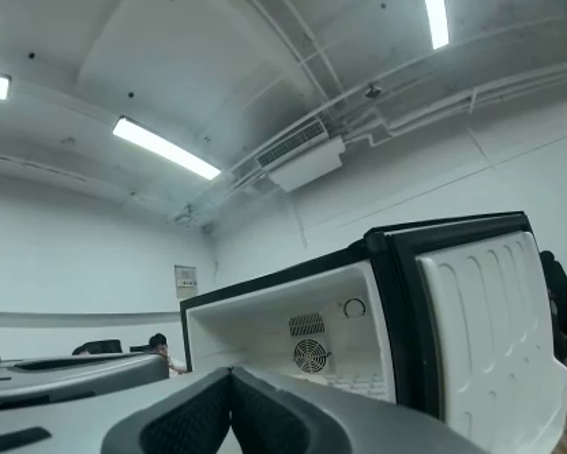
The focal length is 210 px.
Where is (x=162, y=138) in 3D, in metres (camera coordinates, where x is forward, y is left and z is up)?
(1.610, 1.020, 0.841)

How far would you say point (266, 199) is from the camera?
11.227ft

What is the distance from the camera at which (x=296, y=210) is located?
10.214 feet

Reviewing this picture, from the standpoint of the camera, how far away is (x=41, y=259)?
123.5 cm

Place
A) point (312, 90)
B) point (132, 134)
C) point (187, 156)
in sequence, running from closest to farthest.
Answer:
1. point (132, 134)
2. point (187, 156)
3. point (312, 90)

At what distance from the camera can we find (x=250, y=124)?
2.55 m

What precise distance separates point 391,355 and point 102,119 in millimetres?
2483

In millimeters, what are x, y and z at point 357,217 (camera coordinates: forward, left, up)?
(2672, -940, 135)

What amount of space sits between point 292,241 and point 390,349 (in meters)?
2.81

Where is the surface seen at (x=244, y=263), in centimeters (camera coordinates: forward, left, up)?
(330.8, 63.0, -60.0)

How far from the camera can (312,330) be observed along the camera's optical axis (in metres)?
0.44

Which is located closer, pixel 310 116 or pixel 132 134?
pixel 132 134

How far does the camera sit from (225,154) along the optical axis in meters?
2.85

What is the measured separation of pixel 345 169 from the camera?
2893 millimetres

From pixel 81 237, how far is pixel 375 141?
12.154 ft

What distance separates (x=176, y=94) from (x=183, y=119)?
32.2cm

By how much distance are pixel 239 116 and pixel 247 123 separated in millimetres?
149

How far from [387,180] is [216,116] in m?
2.19

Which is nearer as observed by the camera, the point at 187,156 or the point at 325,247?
the point at 187,156

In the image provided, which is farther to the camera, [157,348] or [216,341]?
[157,348]

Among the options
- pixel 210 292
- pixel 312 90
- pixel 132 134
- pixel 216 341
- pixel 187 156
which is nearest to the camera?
pixel 210 292

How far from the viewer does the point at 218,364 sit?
37.8 cm

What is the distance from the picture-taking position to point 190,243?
3.32 m
